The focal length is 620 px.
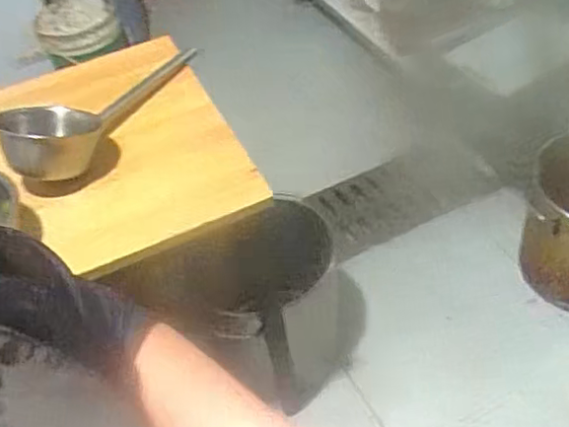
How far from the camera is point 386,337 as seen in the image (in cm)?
172.2

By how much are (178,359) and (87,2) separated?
214.8 cm

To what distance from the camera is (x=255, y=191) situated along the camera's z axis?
3.314 feet

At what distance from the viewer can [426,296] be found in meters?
1.75

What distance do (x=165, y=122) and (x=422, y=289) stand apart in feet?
3.06

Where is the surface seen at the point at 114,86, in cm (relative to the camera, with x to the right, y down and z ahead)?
(-34.9, -26.2, 130.5)

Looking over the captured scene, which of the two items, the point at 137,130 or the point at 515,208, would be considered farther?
the point at 515,208

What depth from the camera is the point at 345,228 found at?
1.91 meters

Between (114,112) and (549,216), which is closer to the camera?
(114,112)

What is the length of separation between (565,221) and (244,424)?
4.116 ft

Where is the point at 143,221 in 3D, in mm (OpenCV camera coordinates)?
(-227, 13, 1017)

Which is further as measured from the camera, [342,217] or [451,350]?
[342,217]

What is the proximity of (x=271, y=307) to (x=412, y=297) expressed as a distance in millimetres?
639

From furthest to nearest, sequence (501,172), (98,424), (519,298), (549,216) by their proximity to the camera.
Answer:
(501,172), (519,298), (549,216), (98,424)

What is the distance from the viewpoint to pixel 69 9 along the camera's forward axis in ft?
7.48

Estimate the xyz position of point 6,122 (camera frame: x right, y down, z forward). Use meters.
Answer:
(-0.475, -0.155, 1.088)

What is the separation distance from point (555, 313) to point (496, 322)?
15.4 cm

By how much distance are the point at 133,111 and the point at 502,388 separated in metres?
1.13

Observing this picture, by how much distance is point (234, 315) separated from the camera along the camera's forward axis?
1245 millimetres

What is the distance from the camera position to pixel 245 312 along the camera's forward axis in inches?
49.07

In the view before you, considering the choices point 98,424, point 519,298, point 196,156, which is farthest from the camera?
point 519,298

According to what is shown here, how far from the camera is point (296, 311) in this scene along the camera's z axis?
177.4 cm

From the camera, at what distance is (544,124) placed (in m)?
1.73
